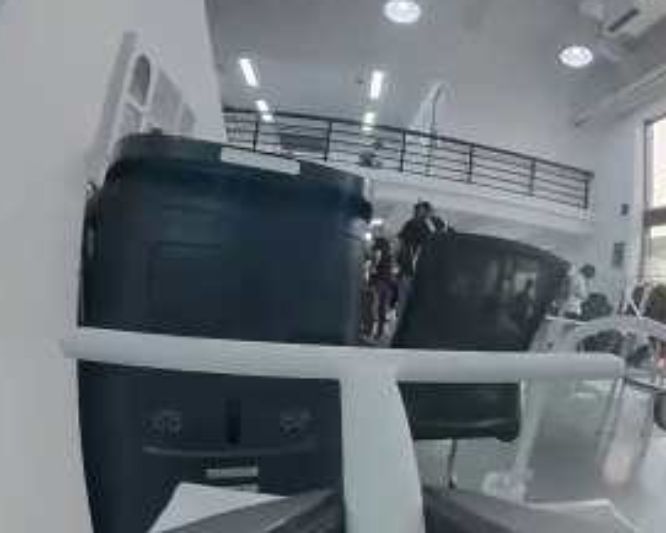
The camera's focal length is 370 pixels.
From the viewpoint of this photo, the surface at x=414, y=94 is 18.9 feet away.
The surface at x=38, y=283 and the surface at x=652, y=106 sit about 23.2 feet from each other.
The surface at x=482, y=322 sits 3.2 feet from the camera.
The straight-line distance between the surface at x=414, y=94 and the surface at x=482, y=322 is 18.8 feet.
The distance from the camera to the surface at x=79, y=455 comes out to 1.7 feet.
